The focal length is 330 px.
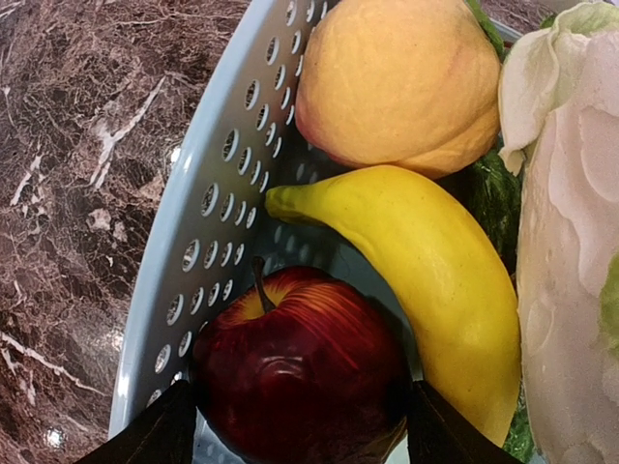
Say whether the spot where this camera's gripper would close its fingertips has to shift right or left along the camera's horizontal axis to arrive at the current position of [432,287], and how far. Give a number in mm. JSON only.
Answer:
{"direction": "right", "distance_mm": 34}

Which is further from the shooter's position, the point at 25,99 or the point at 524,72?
the point at 25,99

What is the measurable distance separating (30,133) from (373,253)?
0.705 feet

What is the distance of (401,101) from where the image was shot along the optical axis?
0.082 meters

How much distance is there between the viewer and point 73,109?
0.156 metres

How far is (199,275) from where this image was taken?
0.090 meters

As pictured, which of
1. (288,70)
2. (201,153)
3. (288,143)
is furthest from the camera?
(288,143)

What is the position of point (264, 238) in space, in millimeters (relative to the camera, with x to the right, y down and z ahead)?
(-16, 3, 148)

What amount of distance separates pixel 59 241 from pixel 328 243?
0.487 feet

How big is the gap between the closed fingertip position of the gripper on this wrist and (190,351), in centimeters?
3.9

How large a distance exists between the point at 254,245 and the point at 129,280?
6.9 cm

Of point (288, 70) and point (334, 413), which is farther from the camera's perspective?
point (288, 70)

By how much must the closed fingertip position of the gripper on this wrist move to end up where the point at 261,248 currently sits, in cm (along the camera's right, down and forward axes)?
(-1.8, -4.5, 5.5)

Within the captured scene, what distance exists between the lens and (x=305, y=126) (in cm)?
11.4

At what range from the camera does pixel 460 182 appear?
13.7 centimetres

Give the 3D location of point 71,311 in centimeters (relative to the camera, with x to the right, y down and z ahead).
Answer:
(-12.9, 4.4, 15.1)

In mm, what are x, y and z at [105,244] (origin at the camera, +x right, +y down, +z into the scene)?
(-101, 6, 152)

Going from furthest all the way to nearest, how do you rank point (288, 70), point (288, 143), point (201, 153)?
point (288, 143) → point (288, 70) → point (201, 153)

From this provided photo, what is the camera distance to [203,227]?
82 mm

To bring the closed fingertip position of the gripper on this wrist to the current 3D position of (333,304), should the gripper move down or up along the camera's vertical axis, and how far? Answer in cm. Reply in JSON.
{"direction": "up", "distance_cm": 3.2}

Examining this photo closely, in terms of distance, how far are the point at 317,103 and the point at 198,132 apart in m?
0.046

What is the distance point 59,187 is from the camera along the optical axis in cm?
15.4

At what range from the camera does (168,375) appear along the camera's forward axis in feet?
0.284

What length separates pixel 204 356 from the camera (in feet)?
0.298

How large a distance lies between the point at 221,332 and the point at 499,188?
0.120 meters

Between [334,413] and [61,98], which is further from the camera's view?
[61,98]

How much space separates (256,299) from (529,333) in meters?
0.078
